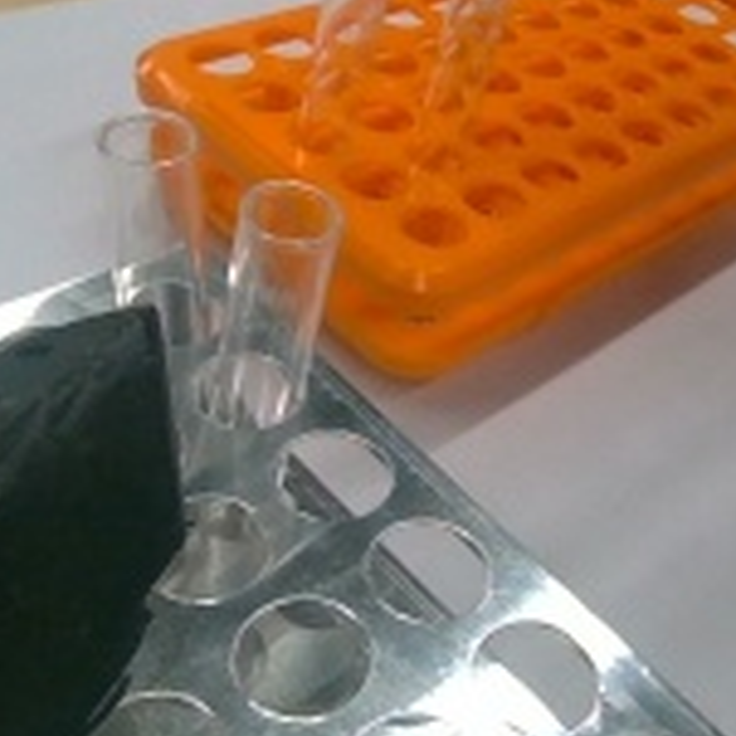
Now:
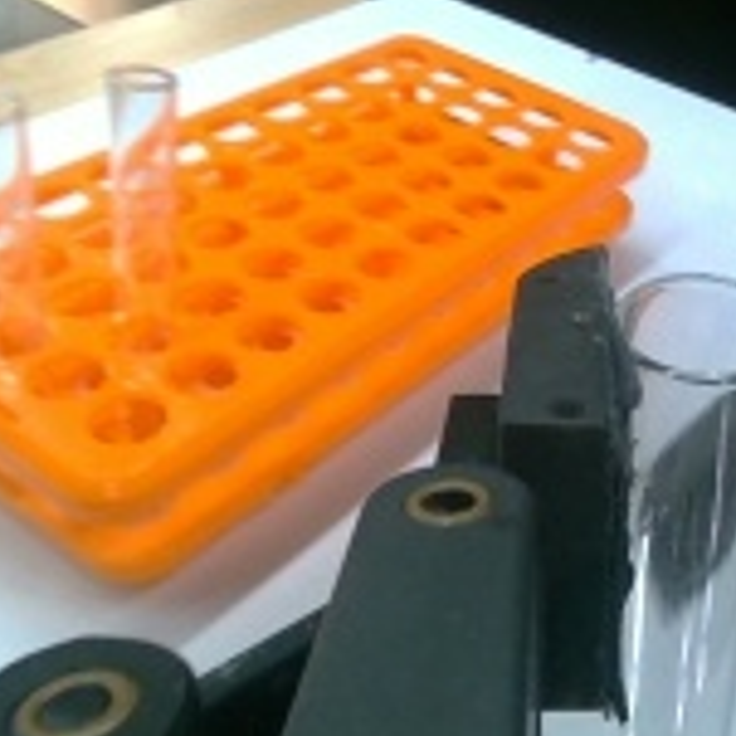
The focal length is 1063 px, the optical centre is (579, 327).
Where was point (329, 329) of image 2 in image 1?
[600, 179]
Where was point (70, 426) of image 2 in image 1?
[384, 221]
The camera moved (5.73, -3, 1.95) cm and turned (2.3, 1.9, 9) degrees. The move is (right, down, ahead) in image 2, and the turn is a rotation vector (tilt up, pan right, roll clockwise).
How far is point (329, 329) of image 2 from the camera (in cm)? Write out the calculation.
Match in image 1: (600, 179)
Lens distortion: small
Without the rotation = (600, 179) rotated by (-2.3, -1.9, -9) degrees = (545, 223)
Disparity in x = 545 - 329 = 216 px
Pixels from centre = 545 - 579 = -34 px
Depth = (focal length · move right - pixels from centre · move ahead) / disparity = (1063 · 5.73 - (-34) · 1.95) / 216 = (6090.99 - (-66.3)) / 216 = 6157.29 / 216 = 28.5 cm
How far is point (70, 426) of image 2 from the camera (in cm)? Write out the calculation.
Match in image 1: (384, 221)
Lens distortion: small
Without the rotation = (384, 221) rotated by (-2.3, -1.9, -9) degrees = (337, 298)
Disparity in x = 337 - 70 = 267 px
Pixels from centre = 337 - 579 = -242 px
Depth = (focal length · move right - pixels from centre · move ahead) / disparity = (1063 · 5.73 - (-242) · 1.95) / 267 = (6090.99 - (-471.9)) / 267 = 6562.89 / 267 = 24.6 cm
